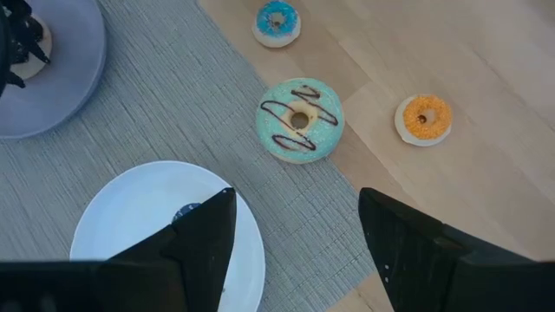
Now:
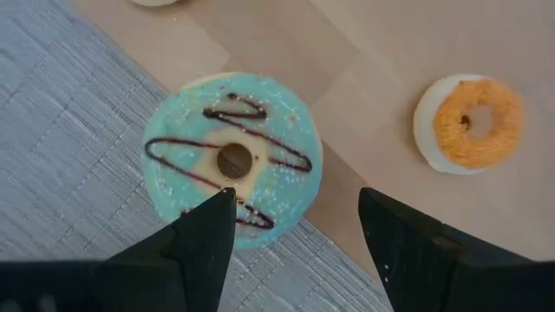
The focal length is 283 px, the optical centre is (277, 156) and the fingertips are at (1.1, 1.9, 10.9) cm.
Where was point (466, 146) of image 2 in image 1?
[418, 126]
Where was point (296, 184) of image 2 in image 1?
[329, 129]
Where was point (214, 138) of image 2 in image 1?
[293, 104]
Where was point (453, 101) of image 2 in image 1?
[413, 103]
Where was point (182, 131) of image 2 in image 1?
[280, 98]
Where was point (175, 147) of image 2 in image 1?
[276, 105]
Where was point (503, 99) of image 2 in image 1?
[439, 105]
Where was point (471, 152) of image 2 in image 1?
[420, 129]
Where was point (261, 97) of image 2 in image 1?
[318, 88]
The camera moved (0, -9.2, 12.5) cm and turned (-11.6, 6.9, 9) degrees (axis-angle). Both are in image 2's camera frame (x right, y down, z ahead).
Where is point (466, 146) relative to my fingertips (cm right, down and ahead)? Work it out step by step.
Match in image 1: (418, 126)
Lens distortion: small
Corrected for the turn = (418, 126) rotated by (11.6, -6.9, -9) degrees = (373, 50)
Parallax in y = 50 − 146 = -96 px
Pixels from centre = 50 − 156 = -106 px
Depth = (focal length × move down − pixels from centre × move ahead) / parallax = (283 × (-9.2) − (-106) × 12.5) / (-96) = (-2603.6 − (-1325)) / (-96) = -1278.6 / (-96) = 13.3 cm
Right of the camera = (x − centre x) × depth / focal length = (466 − 277) × 13.3 / 283 = 8.9 cm
Down from the camera = (y − centre y) × depth / focal length = (146 − 156) × 13.3 / 283 = -0.5 cm
From the fingertips = (right, down, depth) − fingertips = (8.9, -0.5, 13.3) − (1.1, 1.9, 10.9) = (7.8, -2.4, 2.4) cm
Between the fingers? no
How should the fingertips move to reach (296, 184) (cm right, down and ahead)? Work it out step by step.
Match in image 1: (329, 129)
Lens distortion: small
Corrected for the turn = (329, 129) rotated by (11.6, -6.9, -9) degrees = (286, 65)
Parallax in y = 65 − 184 = -119 px
Pixels from centre = 65 − 156 = -91 px
Depth = (focal length × move down − pixels from centre × move ahead) / parallax = (283 × (-9.2) − (-91) × 12.5) / (-119) = (-2603.6 − (-1137.5)) / (-119) = -1466.1 / (-119) = 12.3 cm
Right of the camera = (x − centre x) × depth / focal length = (296 − 277) × 12.3 / 283 = 0.8 cm
Down from the camera = (y − centre y) × depth / focal length = (184 − 156) × 12.3 / 283 = 1.2 cm
From the fingertips = (right, down, depth) − fingertips = (0.8, 1.2, 12.3) − (1.1, 1.9, 10.9) = (-0.3, -0.7, 1.4) cm
Between the fingers? no
